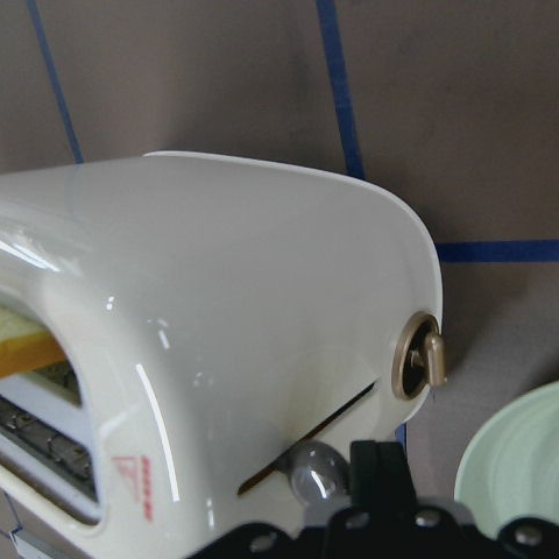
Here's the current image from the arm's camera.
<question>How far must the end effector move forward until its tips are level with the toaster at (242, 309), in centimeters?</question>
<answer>Approx. 0.6 cm.</answer>
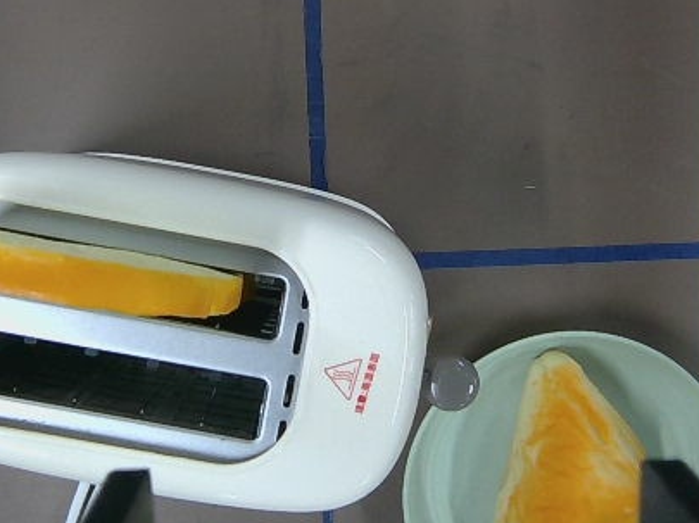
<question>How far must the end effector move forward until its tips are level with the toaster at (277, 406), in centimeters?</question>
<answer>Approx. 16.2 cm.</answer>
